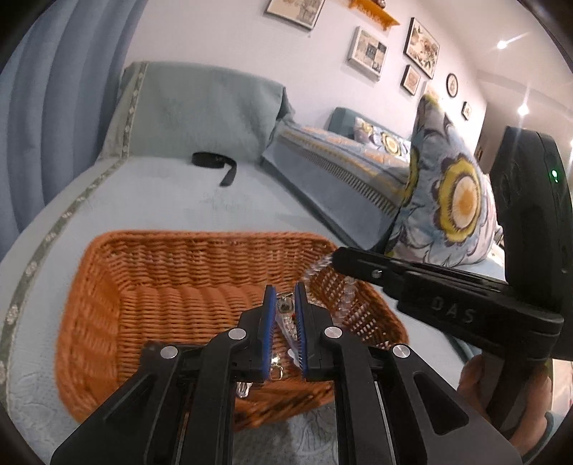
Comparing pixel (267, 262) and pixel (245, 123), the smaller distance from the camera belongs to pixel (267, 262).
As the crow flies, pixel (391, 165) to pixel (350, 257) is 18.7 in.
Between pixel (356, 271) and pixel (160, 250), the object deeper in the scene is pixel (160, 250).
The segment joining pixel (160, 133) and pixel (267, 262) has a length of 32.6 in.
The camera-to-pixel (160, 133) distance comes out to 29.1 in.
